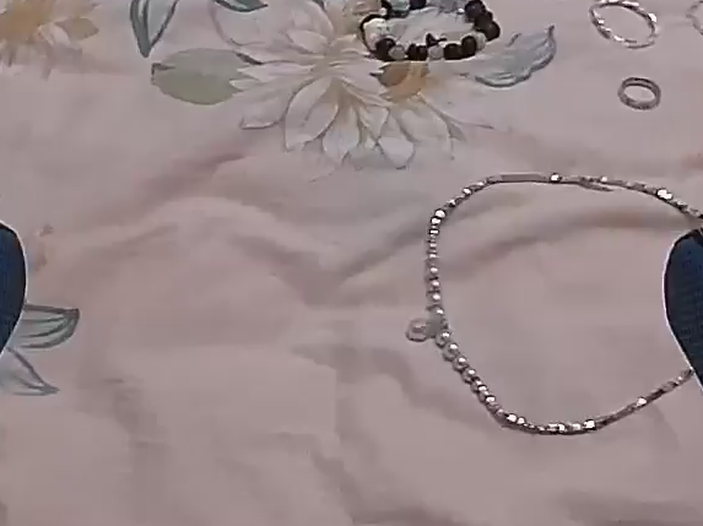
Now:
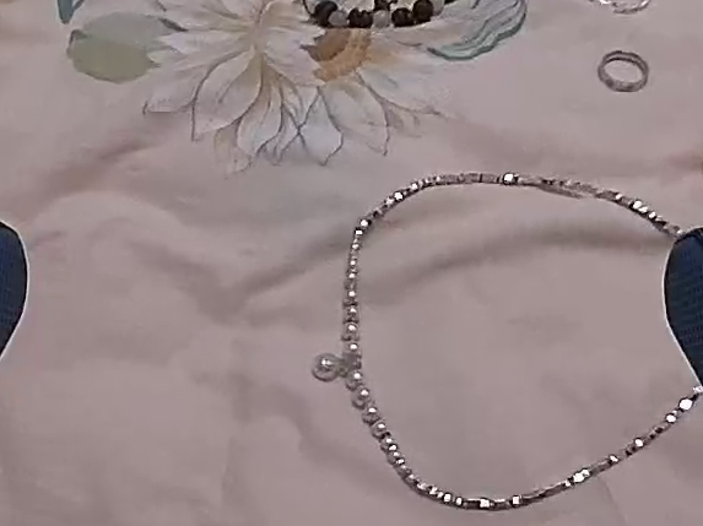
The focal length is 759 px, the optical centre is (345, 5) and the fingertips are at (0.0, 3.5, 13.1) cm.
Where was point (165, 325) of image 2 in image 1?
[268, 305]
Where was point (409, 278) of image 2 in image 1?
[480, 257]
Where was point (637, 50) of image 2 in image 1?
[649, 77]
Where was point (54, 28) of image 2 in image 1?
[135, 60]
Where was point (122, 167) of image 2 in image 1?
[218, 175]
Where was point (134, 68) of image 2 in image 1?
[219, 93]
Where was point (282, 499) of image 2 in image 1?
[394, 438]
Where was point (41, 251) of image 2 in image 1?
[144, 249]
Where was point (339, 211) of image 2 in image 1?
[417, 205]
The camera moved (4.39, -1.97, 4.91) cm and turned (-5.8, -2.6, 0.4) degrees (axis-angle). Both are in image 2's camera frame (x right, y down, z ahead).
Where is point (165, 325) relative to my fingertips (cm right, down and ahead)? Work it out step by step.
Same point in image 1: (268, 305)
Lens distortion: too large to triangulate
Estimated depth ~ 22.1 cm
Right of the camera ~ -5.7 cm
Down from the camera ~ 10.2 cm
Offset = (right, down, depth) - fingertips = (-5.7, 10.2, 22.1) - (0.0, 3.5, 13.1) = (-5.7, 6.7, 9.0) cm
Is that point where the fingertips would close? no
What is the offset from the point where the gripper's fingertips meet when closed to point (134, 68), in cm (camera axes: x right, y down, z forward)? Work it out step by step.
Same point in image 1: (219, 93)
Lens distortion: small
Corrected for the turn = (219, 93) rotated by (5.8, 2.6, -0.4) degrees = (255, 16)
Shift in x = 255 - 134 = 121 px
Pixels from centre = 255 - 345 = -90 px
Depth = (focal length * move right - pixels from centre * move ahead) / shift = (759 * 4.39 - (-90) * 4.91) / 121 = (3332.01 - (-441.9)) / 121 = 3773.91 / 121 = 31.2 cm
Right of the camera ~ -8.9 cm
Down from the camera ~ 2.7 cm
Offset = (right, down, depth) - fingertips = (-8.9, 2.7, 31.2) - (0.0, 3.5, 13.1) = (-8.9, -0.8, 18.1) cm
Is that point where the fingertips would close? no
